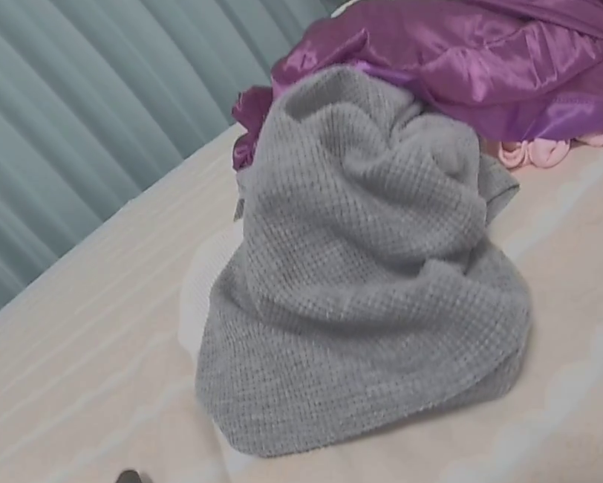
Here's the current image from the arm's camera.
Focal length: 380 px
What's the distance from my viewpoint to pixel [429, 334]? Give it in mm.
149 mm.

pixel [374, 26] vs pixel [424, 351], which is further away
Pixel [374, 26].

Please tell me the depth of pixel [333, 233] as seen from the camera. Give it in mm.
170 mm.

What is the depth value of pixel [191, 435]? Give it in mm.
196 mm.

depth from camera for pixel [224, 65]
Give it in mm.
1330 mm.

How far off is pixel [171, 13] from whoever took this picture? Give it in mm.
1209 mm.

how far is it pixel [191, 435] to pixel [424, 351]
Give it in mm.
136 mm.

